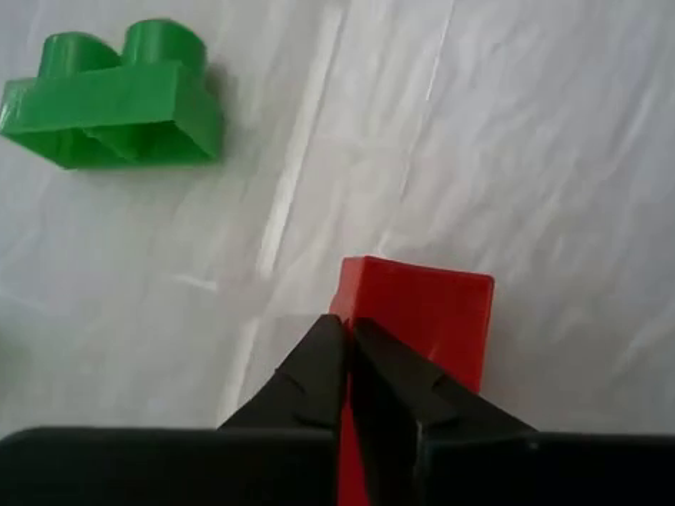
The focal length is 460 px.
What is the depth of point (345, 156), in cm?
14.5
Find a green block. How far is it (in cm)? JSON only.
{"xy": [110, 110], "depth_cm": 13.3}
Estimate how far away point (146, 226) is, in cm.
16.4
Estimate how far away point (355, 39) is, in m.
0.146
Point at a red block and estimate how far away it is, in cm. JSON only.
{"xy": [429, 303], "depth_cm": 10.6}
